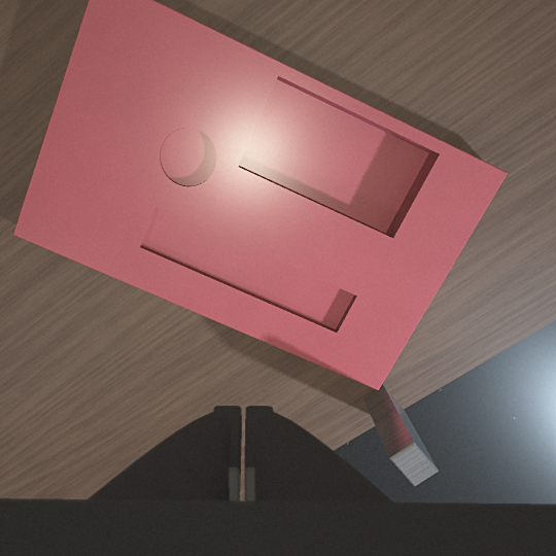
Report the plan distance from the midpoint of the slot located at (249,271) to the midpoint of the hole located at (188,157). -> 0.067 m
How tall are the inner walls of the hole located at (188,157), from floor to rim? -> 0.004 m
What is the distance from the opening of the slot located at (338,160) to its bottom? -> 0.015 m
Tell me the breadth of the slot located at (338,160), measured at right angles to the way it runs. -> 0.047 m
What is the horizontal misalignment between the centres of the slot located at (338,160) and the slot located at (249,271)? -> 0.073 m
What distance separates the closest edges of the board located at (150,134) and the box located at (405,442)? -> 0.007 m
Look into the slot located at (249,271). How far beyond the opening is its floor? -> 0.005 m
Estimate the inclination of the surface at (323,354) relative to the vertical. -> 90°
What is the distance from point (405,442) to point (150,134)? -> 0.199 m
